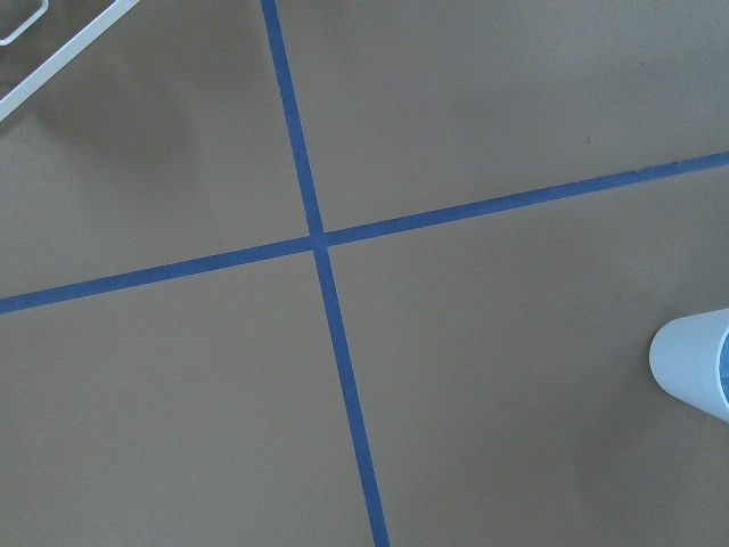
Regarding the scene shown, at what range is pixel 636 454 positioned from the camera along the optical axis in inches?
14.61

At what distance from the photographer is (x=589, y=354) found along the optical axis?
373 millimetres

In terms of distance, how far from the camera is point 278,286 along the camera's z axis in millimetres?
364

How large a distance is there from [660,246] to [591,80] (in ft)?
0.428

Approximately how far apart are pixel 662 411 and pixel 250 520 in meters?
0.295

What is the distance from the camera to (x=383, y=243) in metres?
0.370

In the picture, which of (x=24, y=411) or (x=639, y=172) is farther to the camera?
(x=639, y=172)

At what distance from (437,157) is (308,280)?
126 mm

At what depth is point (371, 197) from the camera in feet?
1.217

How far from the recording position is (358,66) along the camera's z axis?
14.80 inches

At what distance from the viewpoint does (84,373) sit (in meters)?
0.353

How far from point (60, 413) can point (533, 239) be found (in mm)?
343

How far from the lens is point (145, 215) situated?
1.186ft

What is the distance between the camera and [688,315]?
1.243ft

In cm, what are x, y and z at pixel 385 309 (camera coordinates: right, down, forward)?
(1.4, 2.3, 36.7)

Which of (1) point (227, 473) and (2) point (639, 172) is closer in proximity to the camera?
(1) point (227, 473)

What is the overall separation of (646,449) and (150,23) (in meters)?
0.458

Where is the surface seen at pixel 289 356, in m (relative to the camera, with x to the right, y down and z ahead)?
(-0.051, 0.054, 0.361)

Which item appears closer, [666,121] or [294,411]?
[294,411]

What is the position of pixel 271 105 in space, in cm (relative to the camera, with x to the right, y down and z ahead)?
(-6.5, -12.0, 37.1)

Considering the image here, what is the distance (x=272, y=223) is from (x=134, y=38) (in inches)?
6.37
